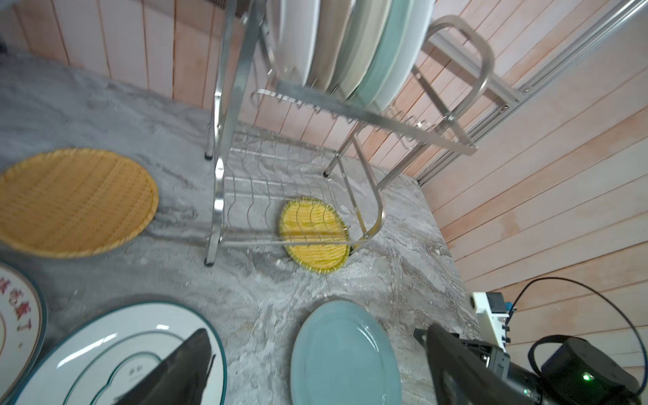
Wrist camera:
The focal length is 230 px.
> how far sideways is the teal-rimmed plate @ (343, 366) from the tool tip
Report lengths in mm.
right: 49 millimetres
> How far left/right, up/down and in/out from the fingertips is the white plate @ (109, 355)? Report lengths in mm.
left: 252 millimetres, down: 186 millimetres, forward: 114 millimetres
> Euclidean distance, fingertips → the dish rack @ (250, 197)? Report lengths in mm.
438 millimetres
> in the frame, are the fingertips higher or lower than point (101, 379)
higher
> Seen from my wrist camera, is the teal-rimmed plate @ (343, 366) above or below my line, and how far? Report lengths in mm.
down: 326 millimetres
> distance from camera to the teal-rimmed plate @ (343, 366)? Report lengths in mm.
403 millimetres
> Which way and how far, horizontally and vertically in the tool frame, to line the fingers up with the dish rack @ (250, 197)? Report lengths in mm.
left: 141 millimetres, down: 116 millimetres
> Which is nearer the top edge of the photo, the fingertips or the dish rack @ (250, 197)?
the dish rack @ (250, 197)
